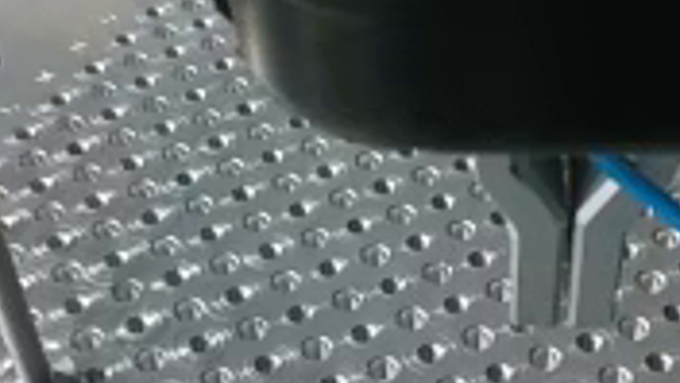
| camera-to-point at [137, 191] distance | 38.5 centimeters |
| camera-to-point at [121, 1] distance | 46.9 centimeters |
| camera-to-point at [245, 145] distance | 39.8 centimeters |
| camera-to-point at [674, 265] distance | 34.5 centimeters |
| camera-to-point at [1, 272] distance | 29.0 centimeters |
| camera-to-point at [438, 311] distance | 33.6 centimeters |
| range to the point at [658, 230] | 35.8 centimeters |
